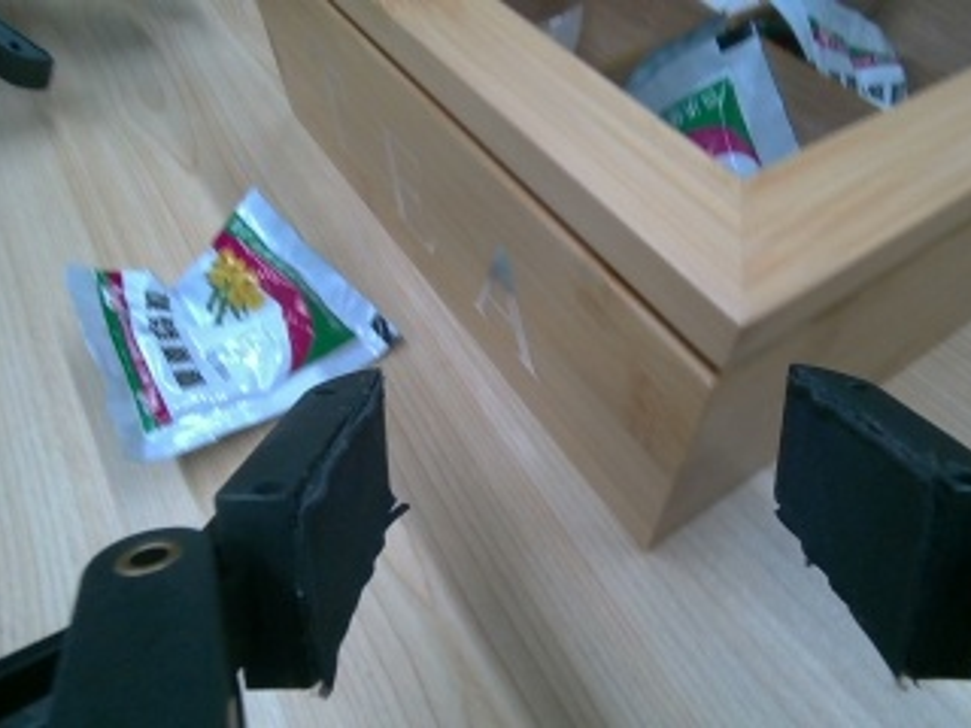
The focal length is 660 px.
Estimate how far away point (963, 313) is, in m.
0.193
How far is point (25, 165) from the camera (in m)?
0.255
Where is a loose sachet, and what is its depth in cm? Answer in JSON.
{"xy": [213, 326], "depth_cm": 20.1}
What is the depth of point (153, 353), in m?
0.182
